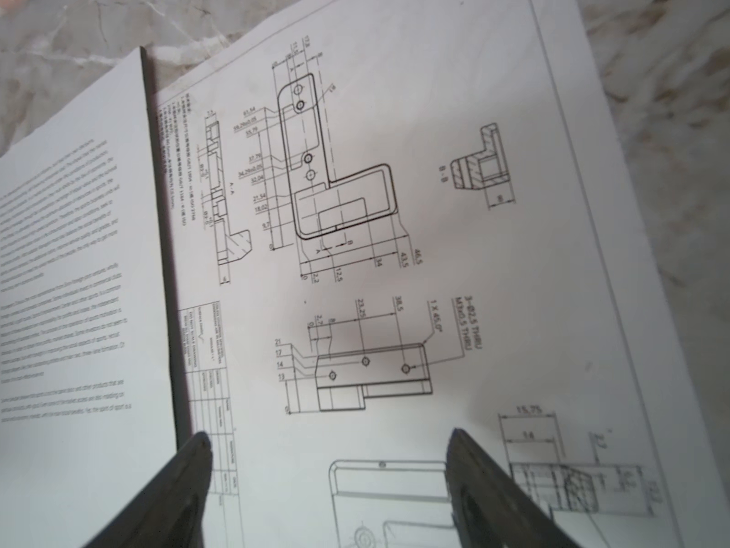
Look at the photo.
<question>What's nearer the camera in this picture, point <561, 185> or point <61, 212>? Reply in plain English.</question>
<answer>I'd say point <561, 185>.</answer>
<question>For this image, determine the depth of point <653, 446>. Reply in plain English.</question>
<answer>Point <653, 446> sits about 9.5 cm away.</answer>
<question>What's the distance from my viewpoint to point <28, 157>? Reply in plain English.</question>
<answer>20.3 cm or so.</answer>
<question>Calculate the distance from point <653, 446> to point <339, 516>. Reply in plain English.</question>
<answer>Roughly 10.2 cm.</answer>
<question>Find the distance between point <517, 167> and the camera. Reply in plain English.</question>
<answer>Roughly 10.9 cm.</answer>
<question>Can you tell how far point <652, 25> is from the camera? Reply in plain English.</question>
<answer>Roughly 10.1 cm from the viewpoint.</answer>
